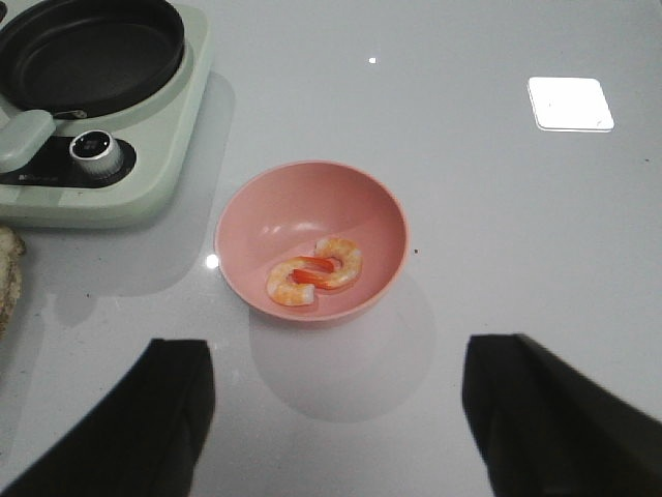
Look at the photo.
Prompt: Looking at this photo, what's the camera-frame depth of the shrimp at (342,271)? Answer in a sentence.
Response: Along the camera's viewing axis, the shrimp at (342,271) is 39.2 cm out.

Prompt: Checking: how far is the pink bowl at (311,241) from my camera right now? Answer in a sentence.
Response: In camera coordinates, the pink bowl at (311,241) has a depth of 41.1 cm.

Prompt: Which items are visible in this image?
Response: Bowl, shrimp, pan, pale green appliance, white rectangle, brown object, gripper fingers

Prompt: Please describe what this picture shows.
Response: The picture shows a gray tabletop with a pink bowl holding two shrimp, a black pan on a pale green cooking appliance at the upper left, and dark gripper fingers at the bottom edge.

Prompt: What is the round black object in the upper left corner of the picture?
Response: A black pan

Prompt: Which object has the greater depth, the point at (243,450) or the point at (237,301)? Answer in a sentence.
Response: Out of the point at (243,450) and the point at (237,301), the one further from the camera is the point at (237,301).

